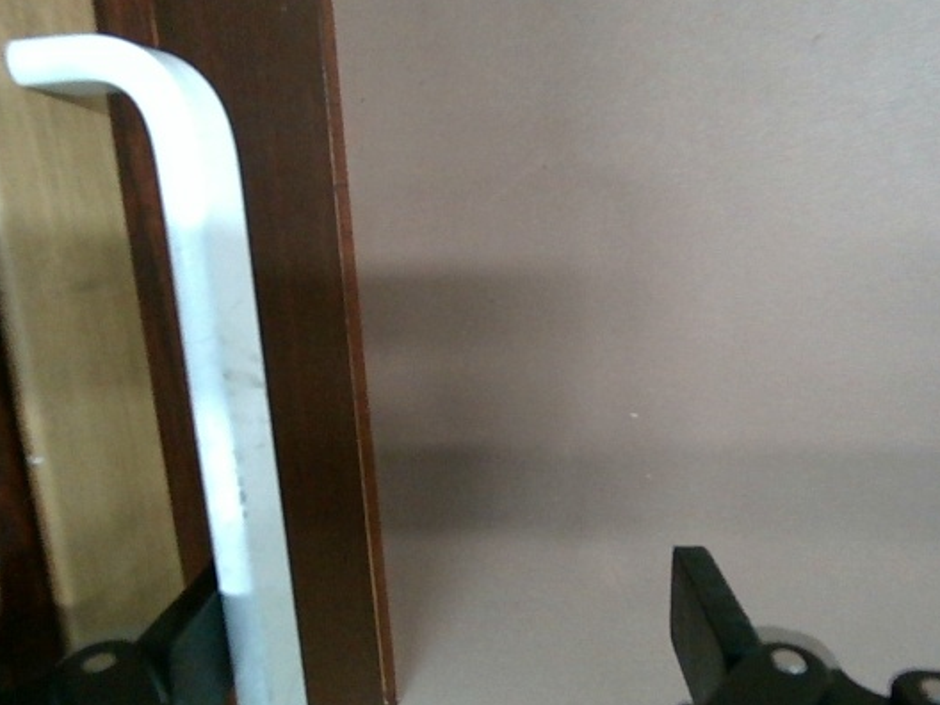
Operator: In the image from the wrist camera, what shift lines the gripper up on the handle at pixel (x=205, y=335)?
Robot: Left: 1.6 inches; up: 2.5 inches.
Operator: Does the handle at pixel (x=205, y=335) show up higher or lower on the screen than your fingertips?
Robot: Higher.
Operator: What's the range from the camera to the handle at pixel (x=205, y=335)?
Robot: 4.5 inches.
